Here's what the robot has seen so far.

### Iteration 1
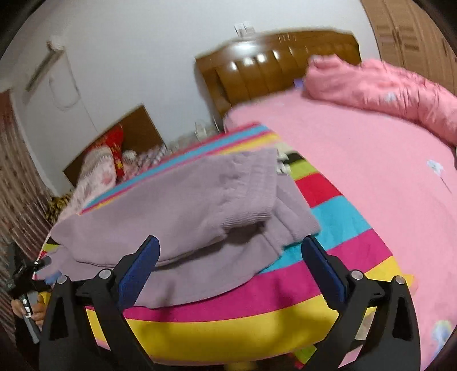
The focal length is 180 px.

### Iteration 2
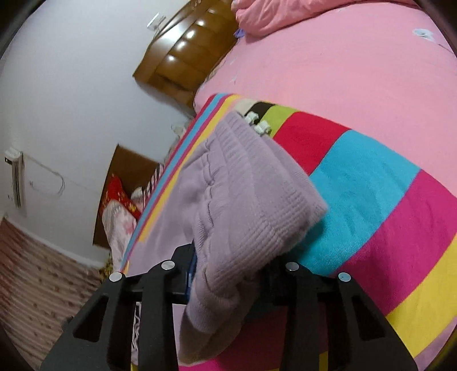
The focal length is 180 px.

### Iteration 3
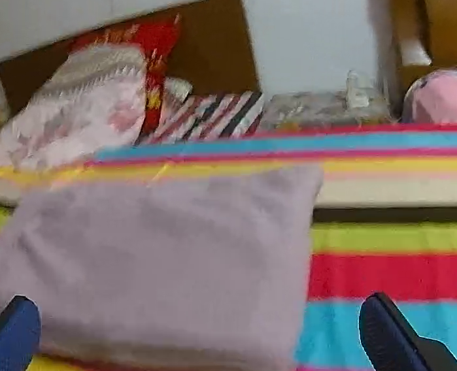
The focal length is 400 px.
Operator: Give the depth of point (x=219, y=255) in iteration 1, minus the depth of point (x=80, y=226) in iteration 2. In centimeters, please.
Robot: -146.5
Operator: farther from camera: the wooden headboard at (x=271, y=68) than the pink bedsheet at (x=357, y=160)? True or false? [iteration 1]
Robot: true
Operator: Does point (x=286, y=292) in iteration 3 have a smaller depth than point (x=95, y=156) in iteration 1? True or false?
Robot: true
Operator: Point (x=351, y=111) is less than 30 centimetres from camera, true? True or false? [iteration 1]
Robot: false
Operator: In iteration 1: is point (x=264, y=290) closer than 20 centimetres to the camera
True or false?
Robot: true
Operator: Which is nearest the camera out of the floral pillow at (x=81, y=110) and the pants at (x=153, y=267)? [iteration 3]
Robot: pants
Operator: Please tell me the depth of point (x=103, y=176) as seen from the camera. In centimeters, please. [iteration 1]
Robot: 114.0
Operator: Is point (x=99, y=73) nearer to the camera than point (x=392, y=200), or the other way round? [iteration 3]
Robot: point (x=392, y=200)
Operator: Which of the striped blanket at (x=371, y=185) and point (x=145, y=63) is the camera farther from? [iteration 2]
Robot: point (x=145, y=63)
